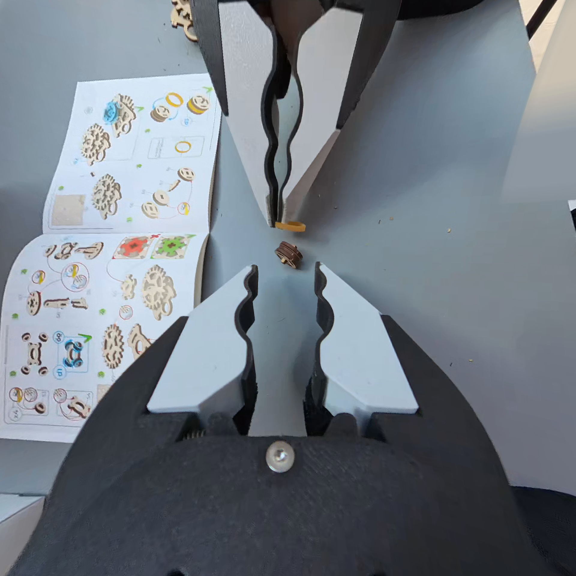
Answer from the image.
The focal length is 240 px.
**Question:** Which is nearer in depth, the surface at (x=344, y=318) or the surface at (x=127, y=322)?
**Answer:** The surface at (x=344, y=318) is closer to the camera.

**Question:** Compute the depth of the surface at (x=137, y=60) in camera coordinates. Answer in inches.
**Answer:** I'd estimate 9.0 inches.

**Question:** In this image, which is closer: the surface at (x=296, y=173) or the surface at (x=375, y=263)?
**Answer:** The surface at (x=296, y=173) is nearer.

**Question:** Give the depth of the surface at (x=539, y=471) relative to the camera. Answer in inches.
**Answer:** The camera is 5.6 inches from the surface at (x=539, y=471).

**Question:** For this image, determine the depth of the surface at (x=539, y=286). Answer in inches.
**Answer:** The surface at (x=539, y=286) sits about 6.4 inches away.

